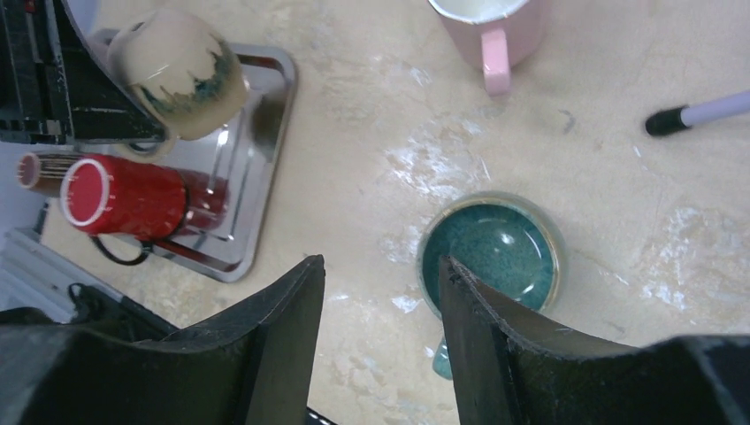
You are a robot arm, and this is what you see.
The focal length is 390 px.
Q1. To grab the lavender ceramic mug, should the gripper head left or right in the camera's view?
A1. Right

Q2. To push the handle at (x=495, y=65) off the nearer of the photo's left and right edges, which side of it do I poke, right or left?
A2. Left

Q3. If an object sitting exactly at the photo's centre swapped places with the lavender ceramic mug, which way would that object move, left or right?
A3. Right

Q4. If the camera pans left, will the handle drift toward the middle of the frame?
A4. No

